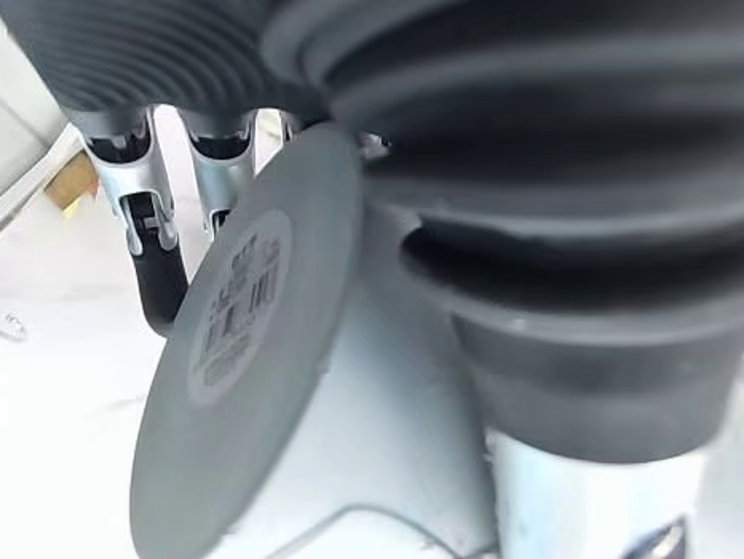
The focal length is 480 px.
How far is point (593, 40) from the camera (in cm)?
3.9
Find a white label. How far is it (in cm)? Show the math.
Pixel: (248, 283)
Endpoints: (200, 404), (280, 211)
Apparent span = √((280 - 200)² + (404 - 211)²) = 209 px
True span ≈ 4.4 cm
Depth = focal length · true span / apparent span = 480 · 4.4 / 209 = 10.1 cm
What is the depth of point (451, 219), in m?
0.06
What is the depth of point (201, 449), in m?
0.09
